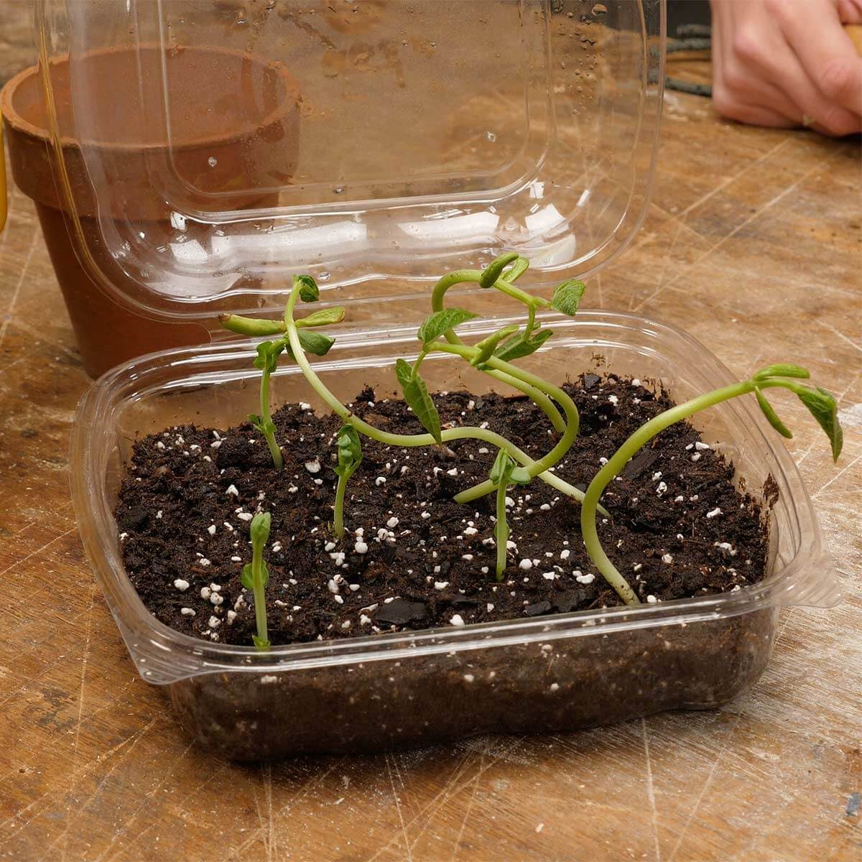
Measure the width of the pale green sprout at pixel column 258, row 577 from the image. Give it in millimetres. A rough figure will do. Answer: 7 millimetres
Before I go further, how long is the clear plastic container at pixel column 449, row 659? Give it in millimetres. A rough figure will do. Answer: 185 millimetres
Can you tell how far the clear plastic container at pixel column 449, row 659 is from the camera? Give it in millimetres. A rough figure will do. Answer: 426 millimetres
